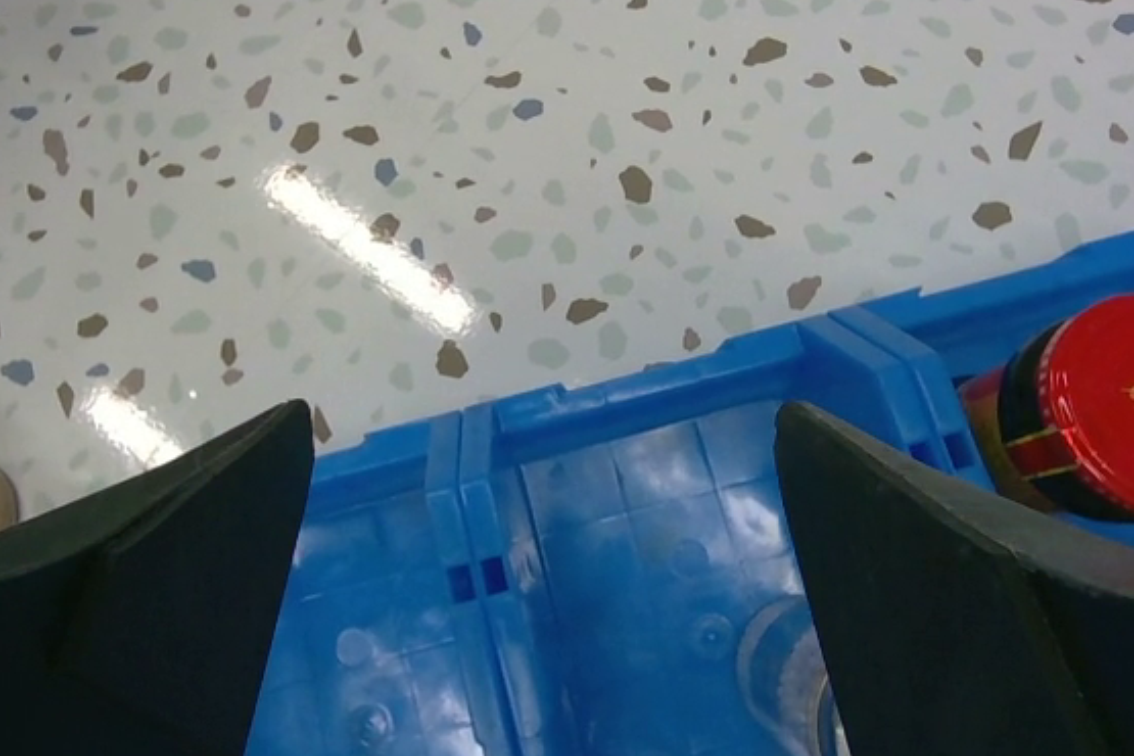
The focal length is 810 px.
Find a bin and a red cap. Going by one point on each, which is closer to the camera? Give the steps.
Bin: at (697, 517), depth ≈ 35.8 cm
Red cap: at (1100, 401), depth ≈ 22.8 cm
Compare the depths: 22.8 < 35.8
Closer: red cap
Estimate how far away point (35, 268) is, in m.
0.415
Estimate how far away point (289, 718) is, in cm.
34.6
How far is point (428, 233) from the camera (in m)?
0.406
